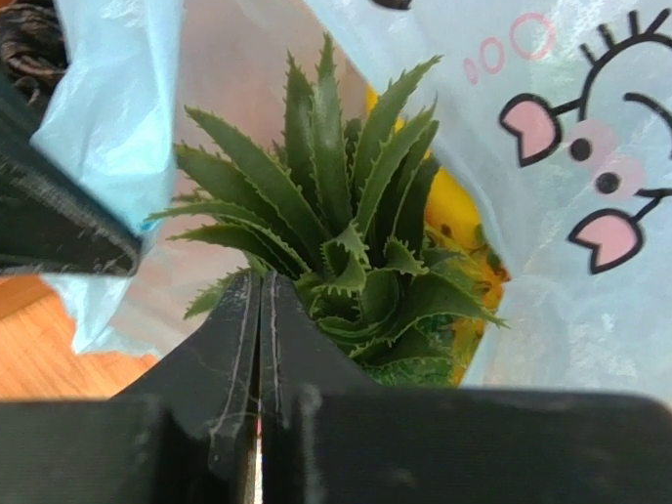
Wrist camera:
Prompt: Depth reading at the spot at (136, 453) in cm?
Response: The camera is 3cm from the spot at (136, 453).

Prompt: depth check: the spot at (458, 409) vs the spot at (132, 36), which is farther
Response: That would be the spot at (132, 36).

Prompt: distance from camera to the spot at (196, 475) in cm?
Response: The camera is 5cm from the spot at (196, 475).

Prompt: Work out how far the spot at (132, 36) is from the spot at (147, 302). (in cm)
Response: Around 8cm, point to point.

Prompt: I want to know how far the spot at (147, 302) is from the camera. (in cm)
Response: About 18cm.

